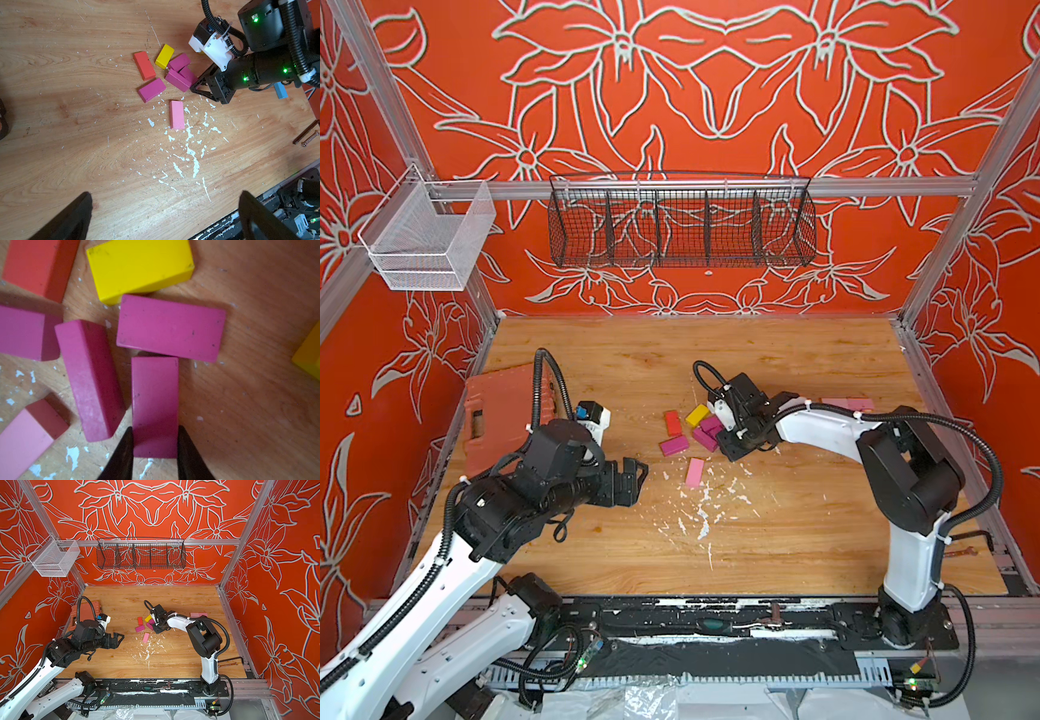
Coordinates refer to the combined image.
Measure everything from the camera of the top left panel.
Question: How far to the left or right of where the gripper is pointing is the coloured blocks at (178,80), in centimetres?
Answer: 3.1 cm to the right

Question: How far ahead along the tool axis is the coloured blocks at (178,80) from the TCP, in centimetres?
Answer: 27.8 cm

